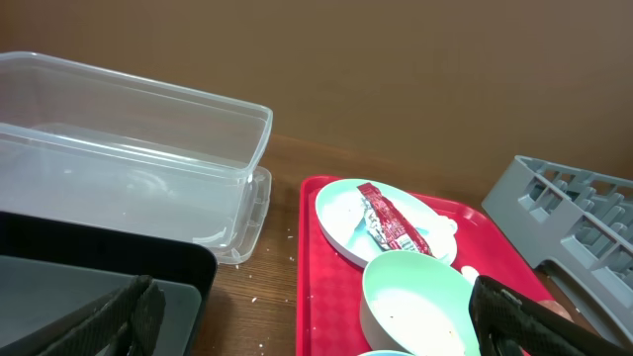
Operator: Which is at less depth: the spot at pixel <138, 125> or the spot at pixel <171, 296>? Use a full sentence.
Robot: Between the spot at pixel <138, 125> and the spot at pixel <171, 296>, the one that comes first in depth is the spot at pixel <171, 296>.
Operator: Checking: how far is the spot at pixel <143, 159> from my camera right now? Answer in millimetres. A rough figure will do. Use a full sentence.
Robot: Looking through the camera, the spot at pixel <143, 159> is about 257 millimeters away.
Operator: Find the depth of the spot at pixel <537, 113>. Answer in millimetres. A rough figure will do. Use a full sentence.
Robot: Looking through the camera, the spot at pixel <537, 113> is about 588 millimeters away.
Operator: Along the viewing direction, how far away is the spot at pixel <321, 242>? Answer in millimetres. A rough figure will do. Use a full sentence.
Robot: From the viewpoint of this photo, the spot at pixel <321, 242> is 371 millimeters away.
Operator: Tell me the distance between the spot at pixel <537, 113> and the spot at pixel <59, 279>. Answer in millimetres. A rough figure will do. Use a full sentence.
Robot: A string stretched from the spot at pixel <537, 113> to the spot at pixel <59, 279> would measure 728 millimeters.
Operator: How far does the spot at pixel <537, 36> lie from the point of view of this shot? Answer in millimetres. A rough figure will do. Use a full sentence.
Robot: The estimated depth of the spot at pixel <537, 36> from the camera is 523 millimeters.
